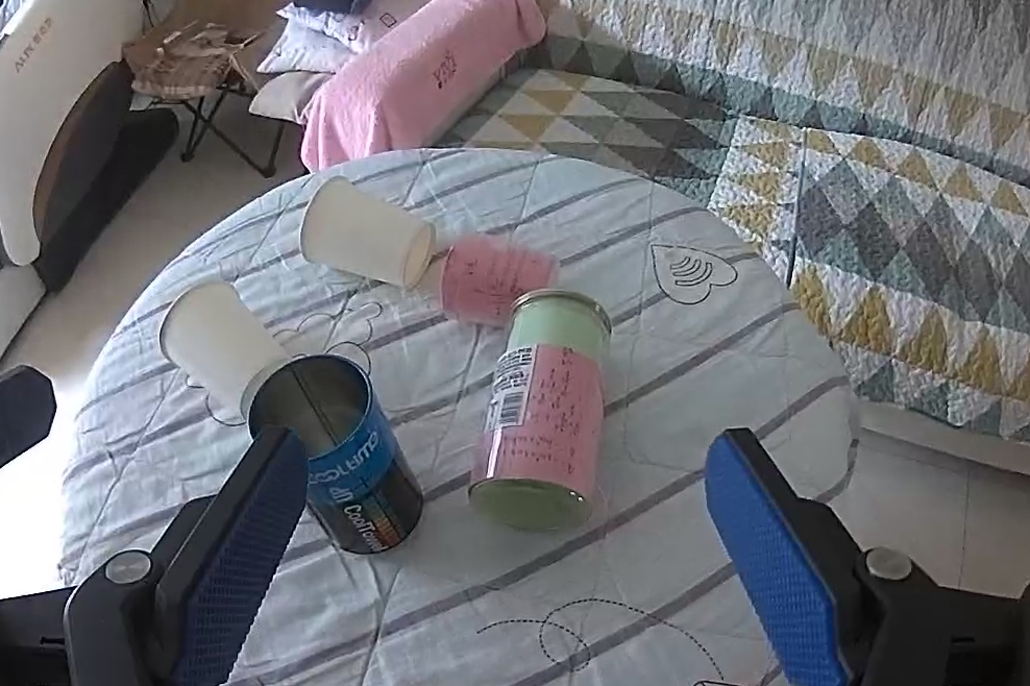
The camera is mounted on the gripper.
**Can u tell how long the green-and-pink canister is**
146 millimeters.

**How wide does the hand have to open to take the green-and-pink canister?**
63 millimeters.

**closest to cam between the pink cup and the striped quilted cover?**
The striped quilted cover.

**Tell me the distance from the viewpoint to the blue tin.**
284 millimeters.

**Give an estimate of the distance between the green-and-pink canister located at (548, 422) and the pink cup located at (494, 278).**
121 millimeters.

